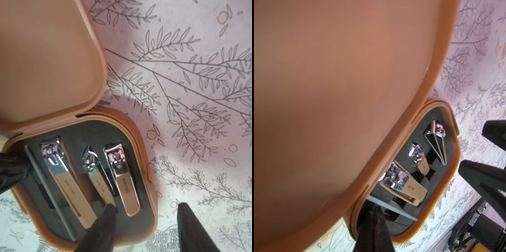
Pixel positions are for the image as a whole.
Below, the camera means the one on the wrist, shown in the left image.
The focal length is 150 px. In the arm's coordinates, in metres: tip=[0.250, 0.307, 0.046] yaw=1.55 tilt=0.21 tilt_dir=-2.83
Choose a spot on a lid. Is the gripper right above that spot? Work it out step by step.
Lid: pixel (14, 54)
Going straight down, the gripper lands at: (148, 191)
Error right in the picture ~ -0.077 m
Error up in the picture ~ 0.089 m
Picture right, in the arm's axes = (cos(yaw), sin(yaw)) = (cos(1.55), sin(1.55)) = (0.021, 1.000)
Picture up, in the arm's axes = (-sin(yaw), cos(yaw)) = (-1.000, 0.021)
Move = error right * picture right + error up * picture up = -0.077 * (0.021, 1.000) + 0.089 * (-1.000, 0.021) = (-0.091, -0.075) m
New position = tip + move = (0.250, 0.307) + (-0.091, -0.075) = (0.159, 0.232) m
Distance to move = sqrt((-0.091)**2 + (-0.075)**2) = 0.118 m
Lined up (within 0.02 m)? 0.118 >= 0.02, so no
